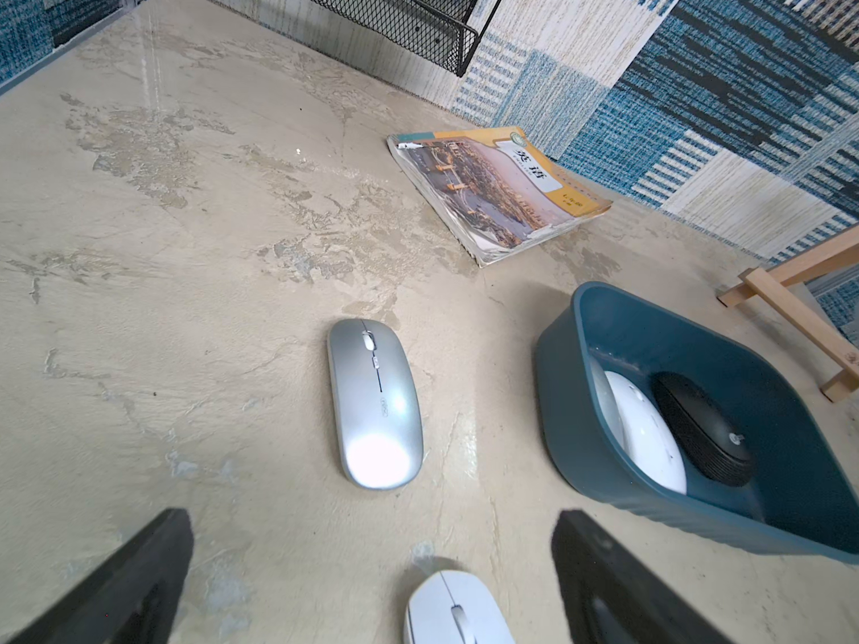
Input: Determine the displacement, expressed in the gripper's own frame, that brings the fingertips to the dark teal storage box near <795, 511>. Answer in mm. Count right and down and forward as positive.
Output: (345, 193, 149)
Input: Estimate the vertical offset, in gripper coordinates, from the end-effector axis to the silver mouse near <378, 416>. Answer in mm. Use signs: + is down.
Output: 70
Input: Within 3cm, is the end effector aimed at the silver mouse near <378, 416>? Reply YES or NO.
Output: NO
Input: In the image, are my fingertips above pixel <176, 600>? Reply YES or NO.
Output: YES
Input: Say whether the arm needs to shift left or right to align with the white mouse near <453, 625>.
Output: right
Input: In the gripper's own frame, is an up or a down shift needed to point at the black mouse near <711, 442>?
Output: down
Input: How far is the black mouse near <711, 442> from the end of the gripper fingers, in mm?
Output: 360
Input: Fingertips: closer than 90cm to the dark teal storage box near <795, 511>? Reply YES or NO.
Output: YES
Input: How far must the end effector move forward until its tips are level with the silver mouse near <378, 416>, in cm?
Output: 12
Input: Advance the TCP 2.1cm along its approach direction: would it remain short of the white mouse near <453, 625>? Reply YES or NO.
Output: YES
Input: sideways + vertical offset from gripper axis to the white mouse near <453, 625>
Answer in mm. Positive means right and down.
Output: (37, 125)
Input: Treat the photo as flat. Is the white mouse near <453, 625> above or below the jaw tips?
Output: below
